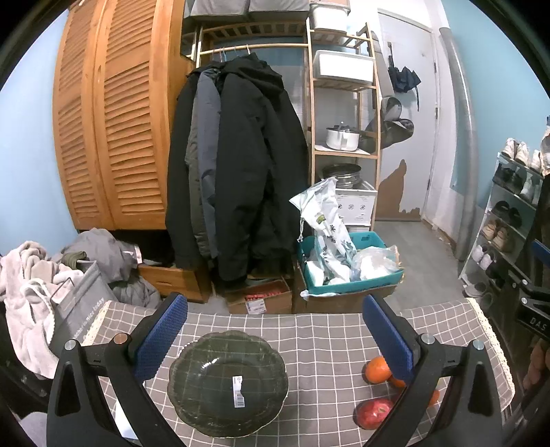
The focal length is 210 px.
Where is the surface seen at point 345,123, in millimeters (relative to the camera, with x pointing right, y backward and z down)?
(383, -964, -575)

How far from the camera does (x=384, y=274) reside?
25.86 inches

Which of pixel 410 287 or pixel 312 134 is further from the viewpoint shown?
pixel 410 287

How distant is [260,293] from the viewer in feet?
2.88

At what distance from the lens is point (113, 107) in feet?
1.70

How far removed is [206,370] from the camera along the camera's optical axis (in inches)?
14.51

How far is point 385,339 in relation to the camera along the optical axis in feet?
0.25

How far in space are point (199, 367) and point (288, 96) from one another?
3.561 feet

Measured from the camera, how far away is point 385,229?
1.61 m

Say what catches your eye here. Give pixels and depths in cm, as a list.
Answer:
- empty green plate (228, 379): 35.5 cm

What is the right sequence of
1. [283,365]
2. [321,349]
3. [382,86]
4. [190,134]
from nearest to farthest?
[283,365], [321,349], [190,134], [382,86]

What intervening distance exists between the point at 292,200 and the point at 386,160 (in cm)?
134.5

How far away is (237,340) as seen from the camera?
0.41m

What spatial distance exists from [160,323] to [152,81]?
2.538ft

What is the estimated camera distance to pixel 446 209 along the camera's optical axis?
140.1 cm

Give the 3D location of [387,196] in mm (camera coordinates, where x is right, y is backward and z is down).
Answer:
(1007, -1647, -315)

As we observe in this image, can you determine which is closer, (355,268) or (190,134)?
(190,134)

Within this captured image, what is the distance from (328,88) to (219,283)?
1107mm
